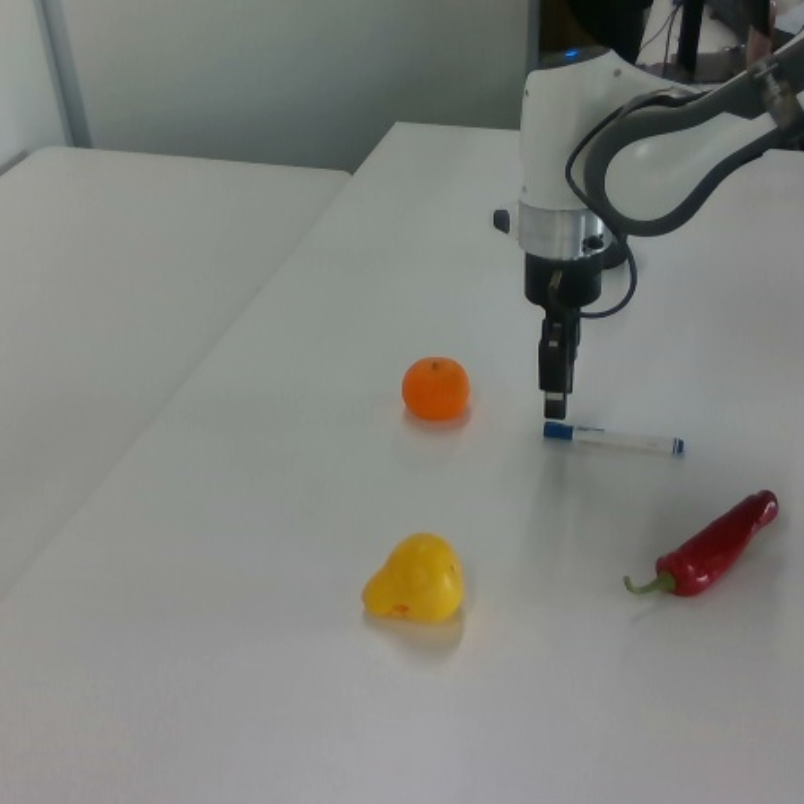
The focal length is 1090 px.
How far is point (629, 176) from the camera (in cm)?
87.4
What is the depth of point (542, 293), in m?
1.053
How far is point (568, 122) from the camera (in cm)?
95.9
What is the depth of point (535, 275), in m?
1.051
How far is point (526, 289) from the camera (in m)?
1.072
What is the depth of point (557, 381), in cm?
107.5
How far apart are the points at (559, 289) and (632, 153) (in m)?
0.196
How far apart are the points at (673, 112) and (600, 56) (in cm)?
11.2
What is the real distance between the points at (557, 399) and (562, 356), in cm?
6.8
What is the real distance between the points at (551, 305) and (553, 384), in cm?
7.8
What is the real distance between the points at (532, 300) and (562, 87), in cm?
20.9
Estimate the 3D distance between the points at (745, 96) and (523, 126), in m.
0.214
